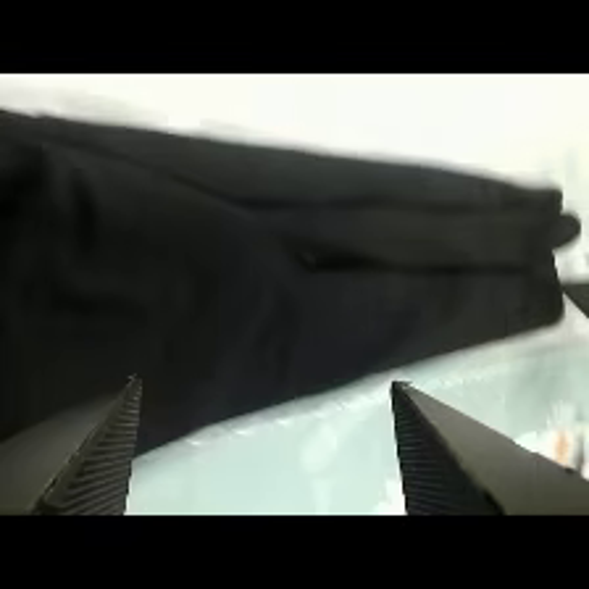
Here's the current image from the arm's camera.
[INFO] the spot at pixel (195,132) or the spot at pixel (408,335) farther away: The spot at pixel (408,335)
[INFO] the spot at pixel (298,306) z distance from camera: 408 mm
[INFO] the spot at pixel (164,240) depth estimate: 331 mm
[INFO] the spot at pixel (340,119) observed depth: 436 mm
